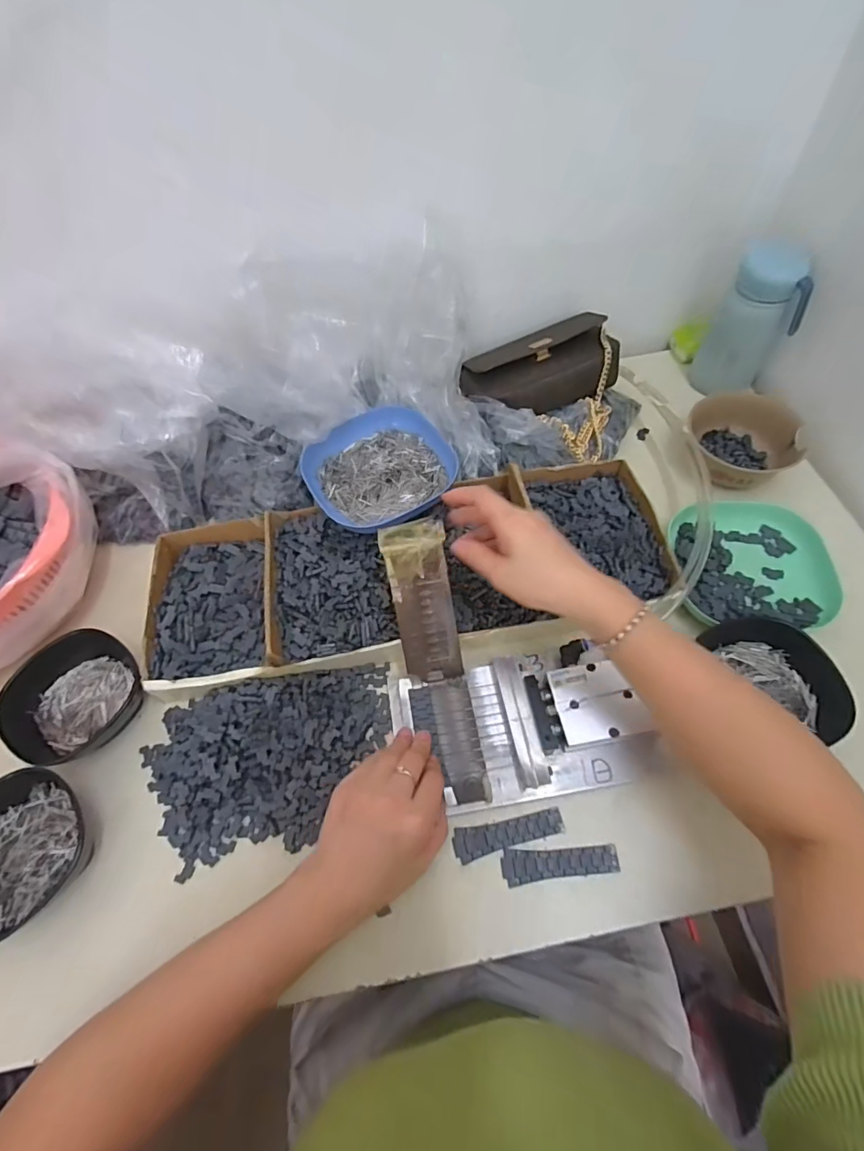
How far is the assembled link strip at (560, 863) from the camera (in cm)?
37.6
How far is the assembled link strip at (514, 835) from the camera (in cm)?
39.1
